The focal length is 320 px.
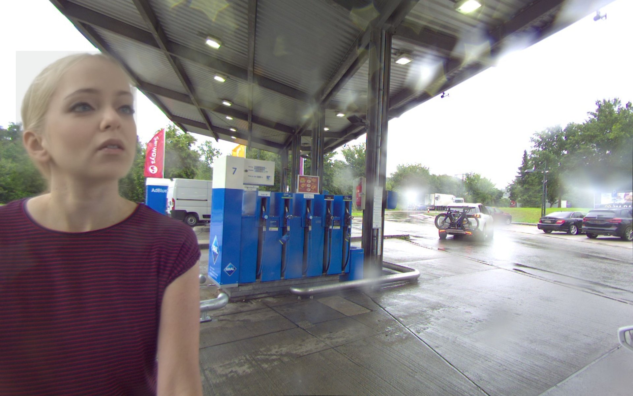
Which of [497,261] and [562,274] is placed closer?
[562,274]

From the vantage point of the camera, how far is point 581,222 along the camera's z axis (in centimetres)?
1766

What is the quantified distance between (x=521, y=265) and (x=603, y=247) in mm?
6749

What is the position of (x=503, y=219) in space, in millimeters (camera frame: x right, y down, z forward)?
(17553, 1773, 30921)

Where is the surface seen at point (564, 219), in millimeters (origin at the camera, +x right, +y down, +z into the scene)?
(14912, 1145, 19703)

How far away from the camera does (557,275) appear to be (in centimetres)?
686

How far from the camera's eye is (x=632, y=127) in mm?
39327

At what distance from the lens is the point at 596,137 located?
41967 mm

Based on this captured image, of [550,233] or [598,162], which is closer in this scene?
[550,233]

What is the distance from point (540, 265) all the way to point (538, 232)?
1293cm

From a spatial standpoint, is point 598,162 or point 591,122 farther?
point 591,122

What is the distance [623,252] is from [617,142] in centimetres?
4100

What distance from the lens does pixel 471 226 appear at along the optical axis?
41.6 feet

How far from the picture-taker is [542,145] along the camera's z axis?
170ft

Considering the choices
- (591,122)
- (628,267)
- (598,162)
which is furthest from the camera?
(591,122)

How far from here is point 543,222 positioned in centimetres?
2053

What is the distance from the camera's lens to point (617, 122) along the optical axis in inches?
1610

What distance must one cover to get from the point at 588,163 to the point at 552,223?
3869 cm

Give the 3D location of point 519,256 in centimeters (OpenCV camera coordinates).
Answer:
(566, 153, 917)

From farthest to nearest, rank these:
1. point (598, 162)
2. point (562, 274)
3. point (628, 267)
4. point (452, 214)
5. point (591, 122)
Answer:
point (591, 122)
point (598, 162)
point (452, 214)
point (628, 267)
point (562, 274)

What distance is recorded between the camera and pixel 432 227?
13.2 metres

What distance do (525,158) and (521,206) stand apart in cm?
831

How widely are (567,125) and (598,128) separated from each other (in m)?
7.01
